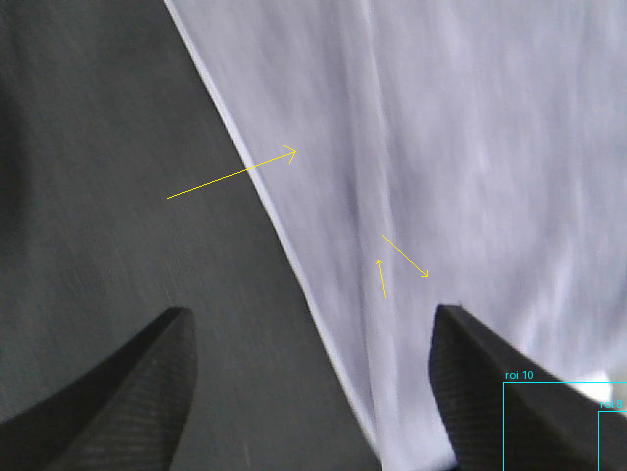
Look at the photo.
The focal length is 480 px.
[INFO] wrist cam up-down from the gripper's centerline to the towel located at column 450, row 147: Up by 0.005 m.
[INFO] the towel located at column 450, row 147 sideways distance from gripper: Right by 0.089 m.
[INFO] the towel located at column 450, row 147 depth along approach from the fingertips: 0.192 m.
